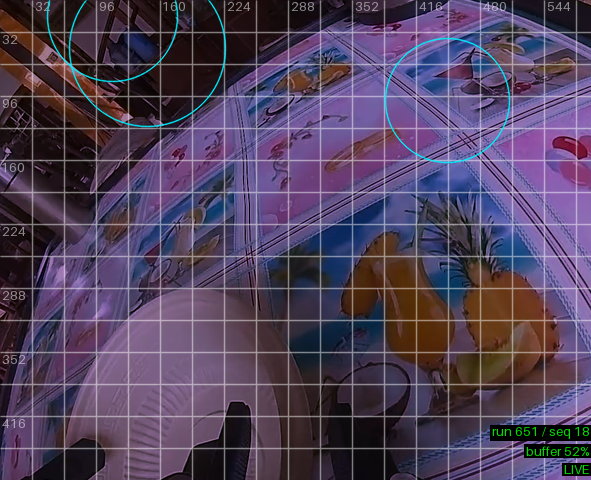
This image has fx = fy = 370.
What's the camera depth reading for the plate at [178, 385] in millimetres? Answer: 171 mm
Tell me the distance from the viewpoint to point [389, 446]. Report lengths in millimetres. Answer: 115 mm
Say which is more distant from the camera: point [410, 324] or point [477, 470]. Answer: point [410, 324]
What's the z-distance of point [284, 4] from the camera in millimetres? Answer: 1943 mm
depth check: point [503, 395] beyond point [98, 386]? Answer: no
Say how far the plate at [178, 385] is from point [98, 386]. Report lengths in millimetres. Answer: 46 mm
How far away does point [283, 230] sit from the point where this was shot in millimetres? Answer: 222 mm
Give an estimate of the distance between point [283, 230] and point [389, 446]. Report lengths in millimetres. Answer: 139 mm
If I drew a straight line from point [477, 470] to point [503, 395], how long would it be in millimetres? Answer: 28 mm
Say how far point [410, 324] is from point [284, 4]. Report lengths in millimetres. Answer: 2355 mm
